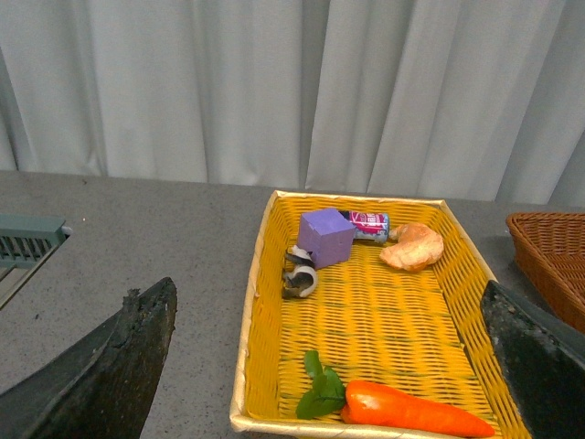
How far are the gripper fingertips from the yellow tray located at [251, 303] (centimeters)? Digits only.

28.5

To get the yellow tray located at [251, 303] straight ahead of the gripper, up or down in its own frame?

down

